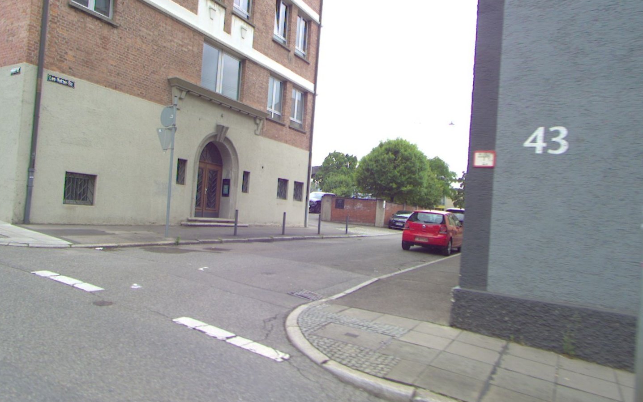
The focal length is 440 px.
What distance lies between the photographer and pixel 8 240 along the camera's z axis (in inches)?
351

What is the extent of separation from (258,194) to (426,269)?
11.1 metres

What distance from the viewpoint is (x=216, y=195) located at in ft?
67.5

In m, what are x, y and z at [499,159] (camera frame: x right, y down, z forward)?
(2.18, -0.49, 5.56)

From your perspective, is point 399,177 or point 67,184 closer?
point 67,184

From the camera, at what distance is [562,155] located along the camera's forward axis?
525 cm

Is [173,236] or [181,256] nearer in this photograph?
[181,256]

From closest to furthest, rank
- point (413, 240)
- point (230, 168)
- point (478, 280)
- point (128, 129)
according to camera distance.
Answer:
point (478, 280) → point (128, 129) → point (413, 240) → point (230, 168)

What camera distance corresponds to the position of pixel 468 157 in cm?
567

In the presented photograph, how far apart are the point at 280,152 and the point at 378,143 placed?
62.9 feet

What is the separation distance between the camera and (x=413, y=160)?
36.6 metres

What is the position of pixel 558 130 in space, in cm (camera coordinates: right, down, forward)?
(273, -78, 528)

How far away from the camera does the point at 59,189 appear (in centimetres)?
1193

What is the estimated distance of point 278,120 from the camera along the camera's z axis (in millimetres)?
21906

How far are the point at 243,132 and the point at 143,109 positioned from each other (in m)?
5.26

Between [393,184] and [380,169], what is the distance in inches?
60.5

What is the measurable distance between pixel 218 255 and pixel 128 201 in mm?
5315

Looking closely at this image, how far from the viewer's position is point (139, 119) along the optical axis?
14106 mm

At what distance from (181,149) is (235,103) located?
3300mm

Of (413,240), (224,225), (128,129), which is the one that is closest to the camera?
(128,129)

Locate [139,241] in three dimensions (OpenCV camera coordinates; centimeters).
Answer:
(-470, 100, 1112)

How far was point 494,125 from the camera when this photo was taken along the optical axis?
5609 millimetres
